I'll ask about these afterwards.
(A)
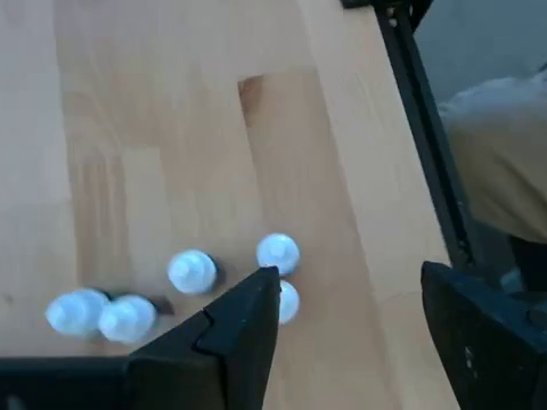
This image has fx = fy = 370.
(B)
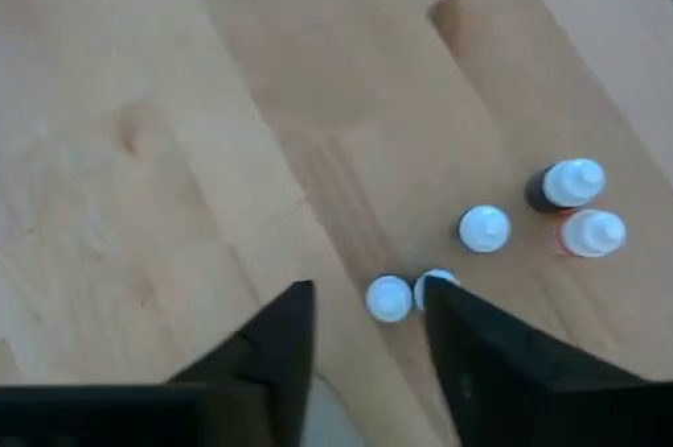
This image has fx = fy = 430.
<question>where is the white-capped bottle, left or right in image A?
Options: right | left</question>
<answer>left</answer>
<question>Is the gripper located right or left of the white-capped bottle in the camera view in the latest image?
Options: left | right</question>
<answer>left</answer>
